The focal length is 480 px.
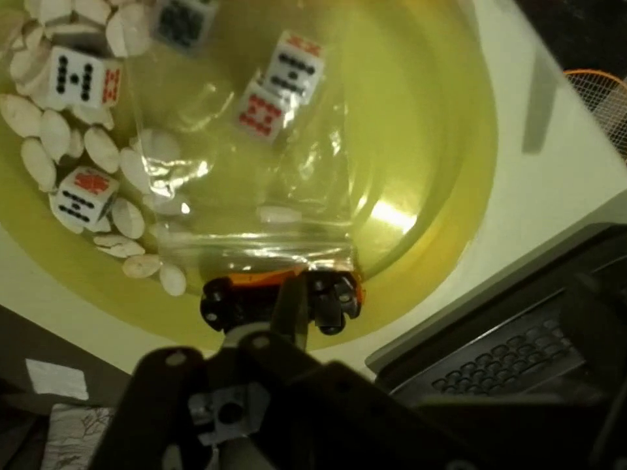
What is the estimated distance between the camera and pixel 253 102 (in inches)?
6.18

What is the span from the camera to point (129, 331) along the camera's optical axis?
253 mm

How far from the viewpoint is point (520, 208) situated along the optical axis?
19.4 centimetres

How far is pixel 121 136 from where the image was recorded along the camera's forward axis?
0.601ft

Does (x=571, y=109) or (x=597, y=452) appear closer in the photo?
(x=597, y=452)

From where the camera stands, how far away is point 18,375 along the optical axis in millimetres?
1516

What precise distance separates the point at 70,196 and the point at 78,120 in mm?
28

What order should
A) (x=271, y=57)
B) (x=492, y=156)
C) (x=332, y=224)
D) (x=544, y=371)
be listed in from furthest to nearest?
1. (x=544, y=371)
2. (x=332, y=224)
3. (x=492, y=156)
4. (x=271, y=57)

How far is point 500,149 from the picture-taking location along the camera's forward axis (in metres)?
0.178

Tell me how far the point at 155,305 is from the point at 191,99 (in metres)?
0.097

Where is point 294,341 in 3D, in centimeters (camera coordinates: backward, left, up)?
(-12.8, 0.5, -2.8)

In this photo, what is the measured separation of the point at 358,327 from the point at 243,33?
13.2 centimetres

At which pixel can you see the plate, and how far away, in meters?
(455, 130), 0.173 meters

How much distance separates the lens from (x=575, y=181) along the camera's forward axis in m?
0.185

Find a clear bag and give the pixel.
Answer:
[239, 177]

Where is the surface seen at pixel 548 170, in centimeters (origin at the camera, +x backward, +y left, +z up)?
(-18.3, -9.3, 2.6)

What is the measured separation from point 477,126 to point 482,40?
29 mm

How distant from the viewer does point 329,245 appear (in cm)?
20.3

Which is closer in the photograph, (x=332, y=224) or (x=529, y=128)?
(x=529, y=128)
